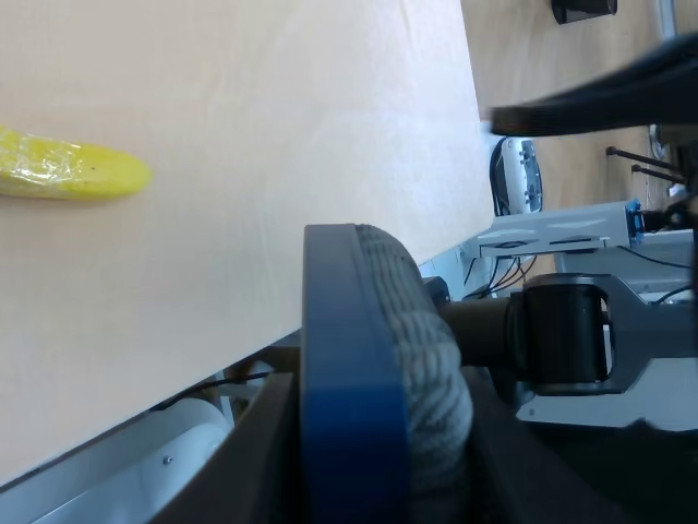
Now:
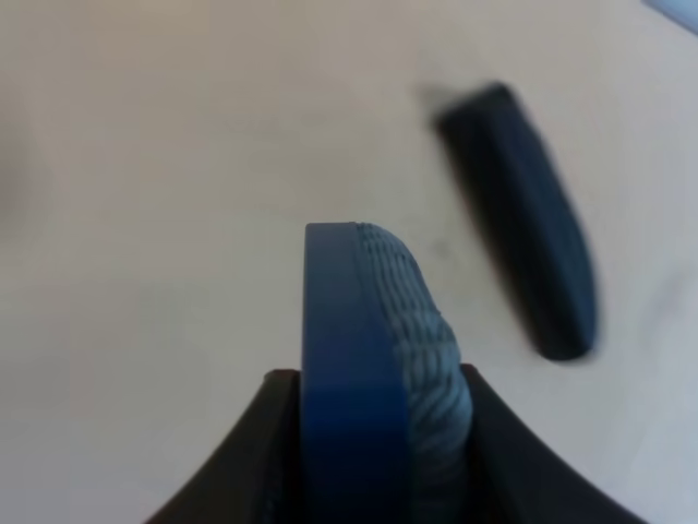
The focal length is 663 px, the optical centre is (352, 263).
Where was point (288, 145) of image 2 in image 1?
out of view
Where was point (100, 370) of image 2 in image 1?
out of view
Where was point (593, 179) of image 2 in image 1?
out of view
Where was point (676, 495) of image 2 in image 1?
[338, 90]
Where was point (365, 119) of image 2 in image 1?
out of view
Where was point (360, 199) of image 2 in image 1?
out of view
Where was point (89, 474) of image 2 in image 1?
out of view
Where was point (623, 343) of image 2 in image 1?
out of view
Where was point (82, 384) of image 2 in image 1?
out of view
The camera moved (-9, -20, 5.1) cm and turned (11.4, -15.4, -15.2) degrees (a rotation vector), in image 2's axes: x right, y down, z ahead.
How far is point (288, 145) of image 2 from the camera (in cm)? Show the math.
In image 1: out of view, so can't triangulate
Estimated depth ~ 32.0 cm
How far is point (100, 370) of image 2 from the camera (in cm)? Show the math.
In image 1: out of view, so can't triangulate
Estimated depth ~ 25.8 cm
